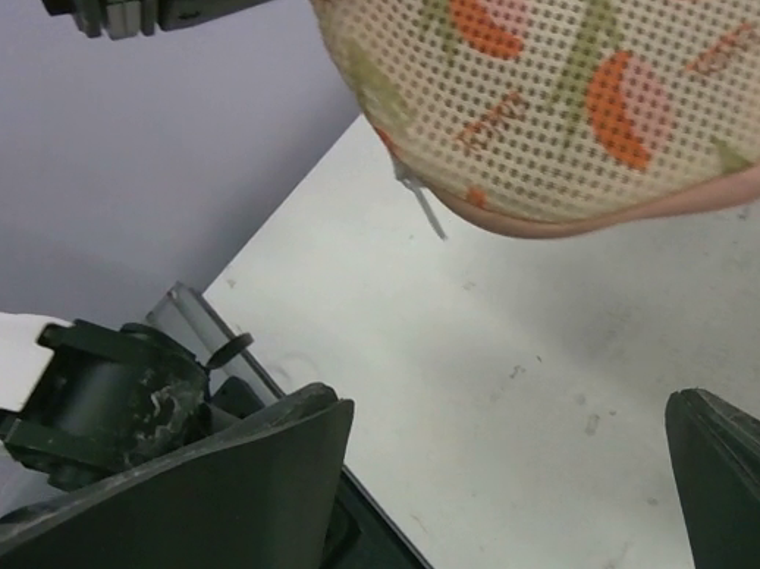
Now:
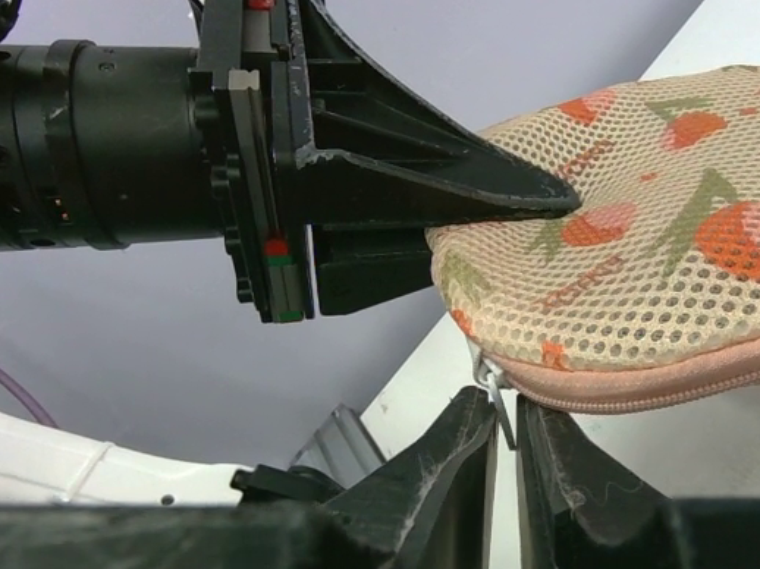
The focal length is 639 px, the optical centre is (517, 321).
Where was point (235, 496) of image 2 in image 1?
[43, 355]
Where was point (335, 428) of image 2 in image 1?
[172, 307]
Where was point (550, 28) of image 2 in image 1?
out of view
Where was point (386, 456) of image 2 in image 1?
[235, 333]
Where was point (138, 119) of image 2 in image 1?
out of view
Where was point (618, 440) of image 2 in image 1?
[494, 297]
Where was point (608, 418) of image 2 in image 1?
[482, 276]
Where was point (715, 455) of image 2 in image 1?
[593, 303]
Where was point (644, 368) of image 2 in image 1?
moved
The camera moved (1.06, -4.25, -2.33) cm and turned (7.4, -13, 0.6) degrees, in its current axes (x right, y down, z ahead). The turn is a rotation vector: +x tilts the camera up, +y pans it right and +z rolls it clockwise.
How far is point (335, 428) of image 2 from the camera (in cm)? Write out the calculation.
Same point in image 1: (172, 307)
Lens distortion: small
Without the rotation = (172, 307) rotated by (-7.4, 13, -0.6) degrees = (341, 390)
Parallax in y = 390 - 428 = -38 px
Pixels from centre = 390 - 321 = 69 px
Depth = (focal length * move down - pixels from centre * move ahead) / parallax = (639 * (-4.25) - 69 * (-2.33)) / (-38) = (-2715.75 - (-160.77)) / (-38) = -2554.98 / (-38) = 67.2 cm
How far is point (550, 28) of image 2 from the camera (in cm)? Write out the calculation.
Same point in image 1: out of view, so can't triangulate
Depth ~ 69.2 cm
